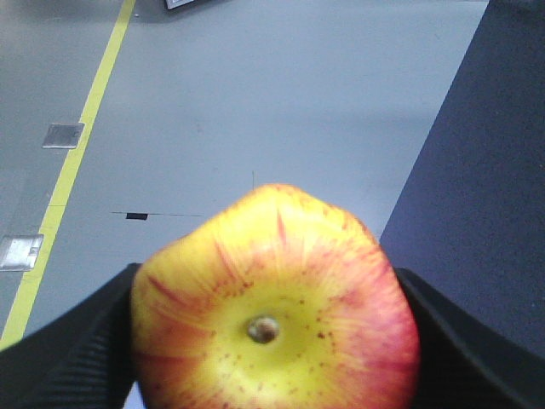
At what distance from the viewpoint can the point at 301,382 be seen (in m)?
0.092

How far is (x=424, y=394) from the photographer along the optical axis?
0.312 feet

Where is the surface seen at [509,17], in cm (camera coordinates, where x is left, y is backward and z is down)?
(-29.8, -52.9, -21.8)

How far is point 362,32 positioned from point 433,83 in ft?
1.277

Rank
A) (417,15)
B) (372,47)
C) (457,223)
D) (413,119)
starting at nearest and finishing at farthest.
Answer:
(457,223) < (413,119) < (372,47) < (417,15)

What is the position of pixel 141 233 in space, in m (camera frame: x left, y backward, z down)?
(0.384, -1.246, 0.125)

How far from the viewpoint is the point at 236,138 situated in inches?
57.10

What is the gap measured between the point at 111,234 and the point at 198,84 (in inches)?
26.36

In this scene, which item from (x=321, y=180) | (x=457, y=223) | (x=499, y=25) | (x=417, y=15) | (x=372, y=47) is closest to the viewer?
(x=499, y=25)

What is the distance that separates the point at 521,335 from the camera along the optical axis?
1.697ft

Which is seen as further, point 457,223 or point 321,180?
point 321,180

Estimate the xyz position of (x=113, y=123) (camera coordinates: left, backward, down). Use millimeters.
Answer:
(559, -1493, -240)

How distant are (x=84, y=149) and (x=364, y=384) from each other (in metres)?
1.499

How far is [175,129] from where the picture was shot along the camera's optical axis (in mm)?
1475

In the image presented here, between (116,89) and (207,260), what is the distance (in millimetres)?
1654

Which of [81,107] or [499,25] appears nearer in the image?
[499,25]

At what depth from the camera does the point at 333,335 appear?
94mm

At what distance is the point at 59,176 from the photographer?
1.366 m

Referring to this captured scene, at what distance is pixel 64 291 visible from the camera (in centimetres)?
114.9

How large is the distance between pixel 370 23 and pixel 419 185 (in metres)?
1.172

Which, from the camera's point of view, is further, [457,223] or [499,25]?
[457,223]

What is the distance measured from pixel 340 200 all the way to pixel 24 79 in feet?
4.240

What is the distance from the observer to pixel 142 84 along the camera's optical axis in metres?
1.603
